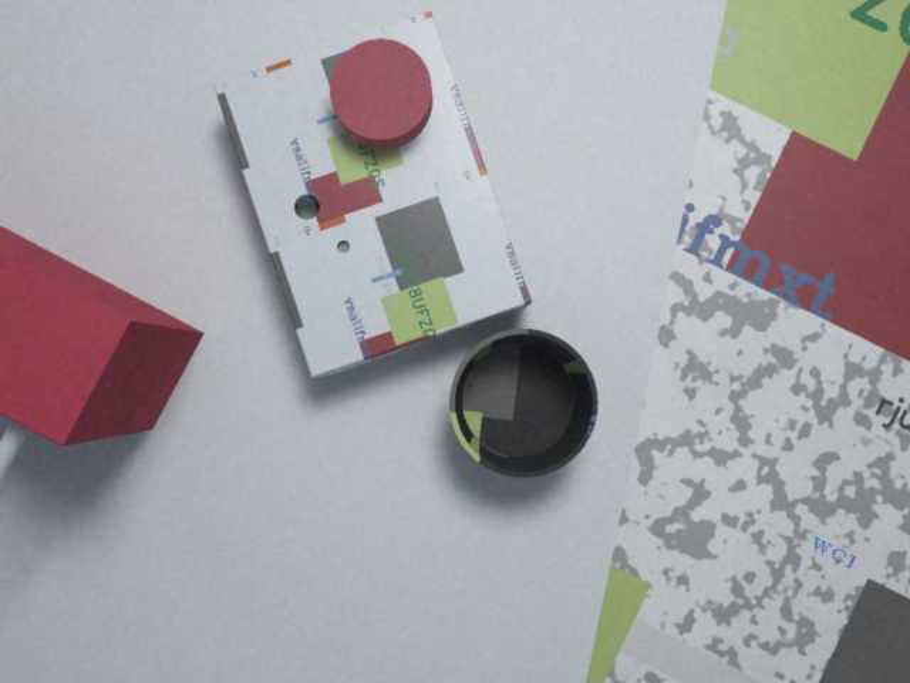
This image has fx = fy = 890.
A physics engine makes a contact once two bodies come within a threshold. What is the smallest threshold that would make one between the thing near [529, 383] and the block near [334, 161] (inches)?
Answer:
0.3 in.
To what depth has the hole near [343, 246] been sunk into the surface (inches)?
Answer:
0.2 in.
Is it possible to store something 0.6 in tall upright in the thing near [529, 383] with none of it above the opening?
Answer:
Yes.
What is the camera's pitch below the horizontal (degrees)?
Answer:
88°.
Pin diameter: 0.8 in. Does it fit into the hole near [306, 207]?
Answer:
No.
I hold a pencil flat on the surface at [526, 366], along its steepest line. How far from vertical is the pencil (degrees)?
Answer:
90°.
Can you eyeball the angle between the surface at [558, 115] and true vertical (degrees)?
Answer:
90°.
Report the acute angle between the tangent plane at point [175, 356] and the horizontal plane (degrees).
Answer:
90°.
